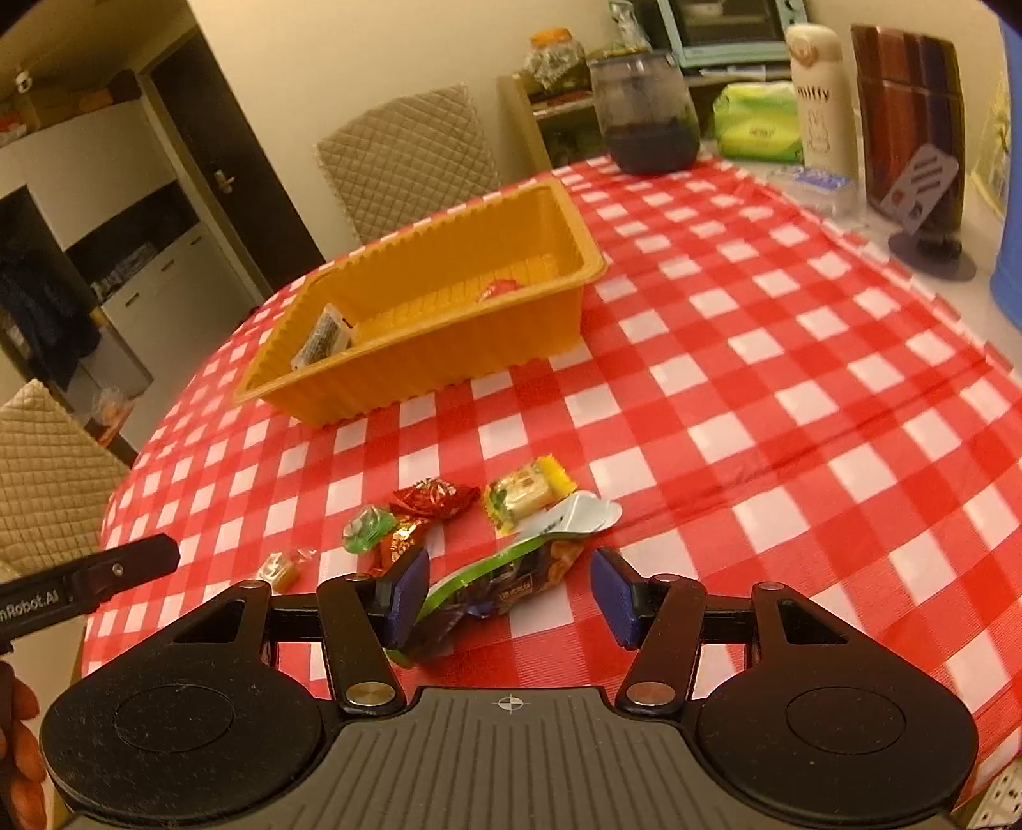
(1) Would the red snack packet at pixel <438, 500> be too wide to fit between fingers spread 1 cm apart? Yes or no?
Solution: Yes
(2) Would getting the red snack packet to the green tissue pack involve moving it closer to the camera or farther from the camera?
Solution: farther
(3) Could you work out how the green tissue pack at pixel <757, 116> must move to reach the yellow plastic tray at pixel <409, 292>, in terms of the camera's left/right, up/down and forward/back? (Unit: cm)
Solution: 41.5 to the left, 26.7 down, 0.7 forward
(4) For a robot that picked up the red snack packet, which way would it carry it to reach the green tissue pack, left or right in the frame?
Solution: right
